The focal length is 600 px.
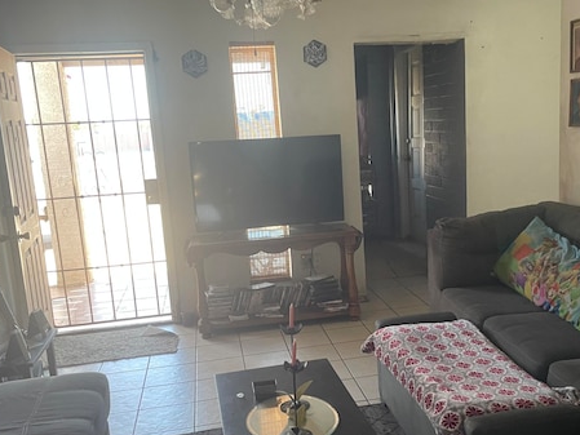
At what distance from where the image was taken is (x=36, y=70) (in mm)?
5562

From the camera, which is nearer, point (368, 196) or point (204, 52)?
point (204, 52)

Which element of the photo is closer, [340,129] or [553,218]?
[553,218]

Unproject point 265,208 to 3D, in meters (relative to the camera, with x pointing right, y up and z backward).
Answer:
(-0.18, 0.06, -4.39)

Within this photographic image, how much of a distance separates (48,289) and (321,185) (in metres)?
2.14

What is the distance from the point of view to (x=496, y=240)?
11.4ft

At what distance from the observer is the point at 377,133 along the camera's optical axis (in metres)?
6.89

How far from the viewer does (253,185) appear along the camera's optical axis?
436cm

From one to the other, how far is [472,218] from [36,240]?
9.67ft

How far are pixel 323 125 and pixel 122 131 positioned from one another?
7.39 ft

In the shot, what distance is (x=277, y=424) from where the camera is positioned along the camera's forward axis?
207 cm

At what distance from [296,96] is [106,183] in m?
2.43

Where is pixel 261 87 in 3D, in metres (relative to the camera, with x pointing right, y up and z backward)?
(-0.21, 0.99, -4.59)

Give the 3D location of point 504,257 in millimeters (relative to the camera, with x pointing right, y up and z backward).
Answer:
(1240, -231, -3364)

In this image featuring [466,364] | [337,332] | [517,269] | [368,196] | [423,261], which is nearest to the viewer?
[466,364]

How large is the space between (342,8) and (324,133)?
93cm

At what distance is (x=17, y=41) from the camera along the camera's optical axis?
424cm

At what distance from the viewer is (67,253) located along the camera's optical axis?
19.1 ft

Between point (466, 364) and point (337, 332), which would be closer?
point (466, 364)

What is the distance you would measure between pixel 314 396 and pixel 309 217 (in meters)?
2.31

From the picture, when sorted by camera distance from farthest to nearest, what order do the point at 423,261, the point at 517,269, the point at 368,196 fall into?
the point at 368,196 → the point at 423,261 → the point at 517,269

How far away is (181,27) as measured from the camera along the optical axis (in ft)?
14.3

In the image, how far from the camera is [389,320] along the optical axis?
2.95 m
